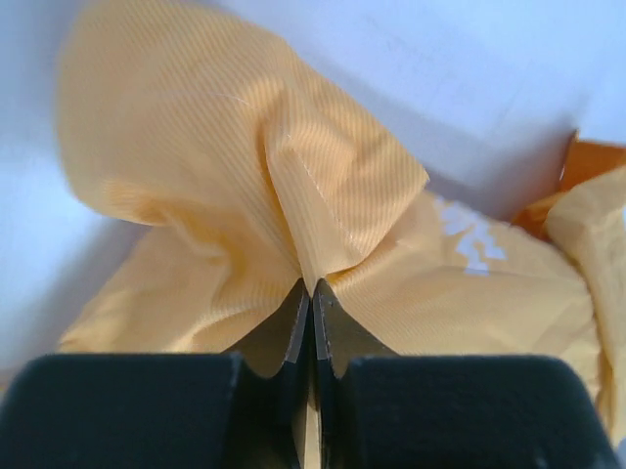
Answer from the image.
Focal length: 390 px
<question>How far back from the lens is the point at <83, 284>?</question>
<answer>25.8 cm</answer>
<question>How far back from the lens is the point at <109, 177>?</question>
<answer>17.9 cm</answer>
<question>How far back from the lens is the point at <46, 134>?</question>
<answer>20.8 cm</answer>
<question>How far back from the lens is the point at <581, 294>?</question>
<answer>32.4 cm</answer>
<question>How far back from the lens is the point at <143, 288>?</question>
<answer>21.6 cm</answer>
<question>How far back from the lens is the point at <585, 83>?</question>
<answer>41.5 cm</answer>
